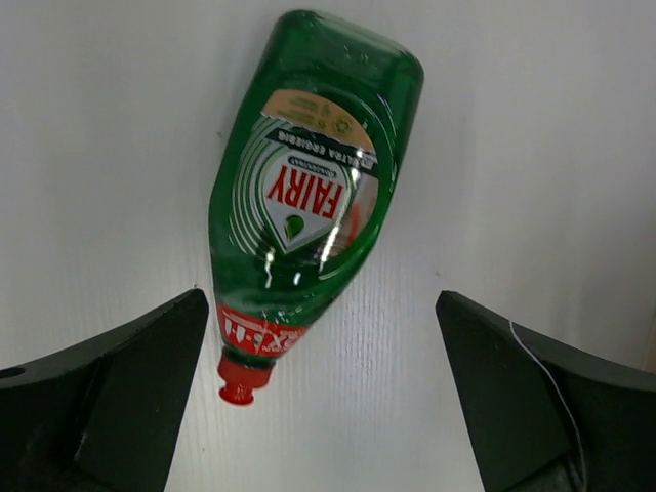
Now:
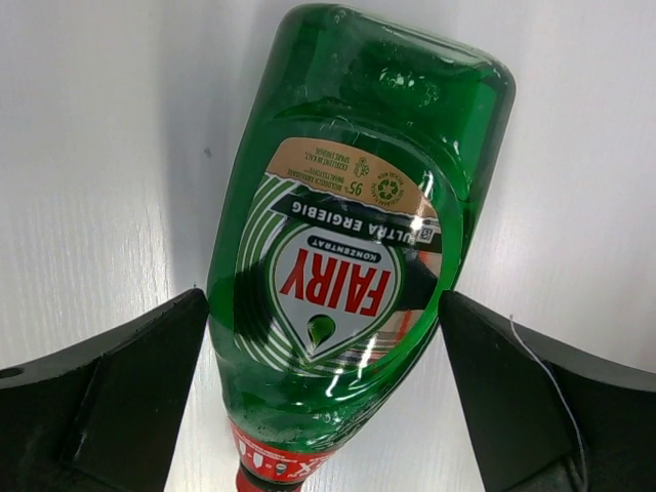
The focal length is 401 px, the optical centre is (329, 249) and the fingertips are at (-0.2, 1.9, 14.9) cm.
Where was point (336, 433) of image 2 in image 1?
[302, 311]
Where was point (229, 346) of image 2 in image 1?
[224, 243]
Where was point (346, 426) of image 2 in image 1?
[310, 307]
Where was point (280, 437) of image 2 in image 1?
[259, 308]
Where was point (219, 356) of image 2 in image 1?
[216, 253]
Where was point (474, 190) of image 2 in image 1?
[398, 136]
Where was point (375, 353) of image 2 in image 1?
[332, 250]
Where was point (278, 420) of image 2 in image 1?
[258, 296]
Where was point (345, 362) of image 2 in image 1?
[311, 255]
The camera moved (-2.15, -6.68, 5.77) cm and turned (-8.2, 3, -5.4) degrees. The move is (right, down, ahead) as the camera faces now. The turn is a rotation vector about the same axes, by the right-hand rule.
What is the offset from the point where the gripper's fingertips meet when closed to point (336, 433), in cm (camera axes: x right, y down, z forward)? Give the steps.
In image 1: (302, 311)
Lens distortion: small
Without the rotation = (302, 311) rotated by (8.2, -3, 5.4) degrees = (278, 250)
Shift in y = 250 - 433 = -183 px
Pixels from centre = 250 - 249 = 1 px
Depth = (focal length · move down - pixels from centre · move ahead) / shift = (401 · (-6.68) - 1 · 5.77) / (-183) = (-2678.68 - 5.77) / (-183) = -2684.45 / (-183) = 14.7 cm
Right of the camera = (x - centre x) · depth / focal length = (336 - 329) · 14.7 / 401 = 0.3 cm
Down from the camera = (y - centre y) · depth / focal length = (433 - 249) · 14.7 / 401 = 6.7 cm
From the fingertips = (right, down, depth) - fingertips = (0.3, 6.7, 14.7) - (-0.2, 1.9, 14.9) = (0.5, 4.8, -0.2) cm
Between the fingers? no
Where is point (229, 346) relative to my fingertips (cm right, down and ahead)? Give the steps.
In image 1: (224, 243)
Lens distortion: small
Without the rotation = (224, 243) rotated by (8.2, -3, 5.4) degrees = (203, 173)
Shift in y = 173 - 346 = -173 px
Pixels from centre = 173 - 249 = -76 px
Depth = (focal length · move down - pixels from centre · move ahead) / shift = (401 · (-6.68) - (-76) · 5.77) / (-173) = (-2678.68 - (-438.52)) / (-173) = -2240.16 / (-173) = 12.9 cm
Right of the camera = (x - centre x) · depth / focal length = (229 - 329) · 12.9 / 401 = -3.2 cm
Down from the camera = (y - centre y) · depth / focal length = (346 - 249) · 12.9 / 401 = 3.1 cm
From the fingertips = (right, down, depth) - fingertips = (-3.2, 3.1, 12.9) - (-0.2, 1.9, 14.9) = (-3.0, 1.2, -2.0) cm
Between the fingers? maybe
